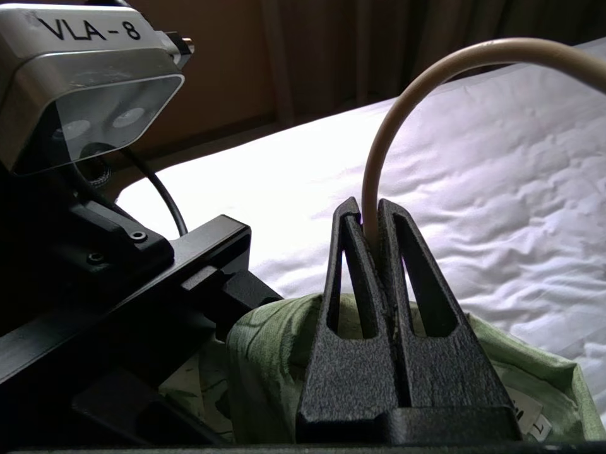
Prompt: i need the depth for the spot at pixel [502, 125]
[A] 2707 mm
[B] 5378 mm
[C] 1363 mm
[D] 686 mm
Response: D

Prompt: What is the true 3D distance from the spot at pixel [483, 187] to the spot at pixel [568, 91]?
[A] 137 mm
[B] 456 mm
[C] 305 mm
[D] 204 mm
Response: C

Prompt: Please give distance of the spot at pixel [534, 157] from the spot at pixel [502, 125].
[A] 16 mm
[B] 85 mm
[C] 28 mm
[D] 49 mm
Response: B

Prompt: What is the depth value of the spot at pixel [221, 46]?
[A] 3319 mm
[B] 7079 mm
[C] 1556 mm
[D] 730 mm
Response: C

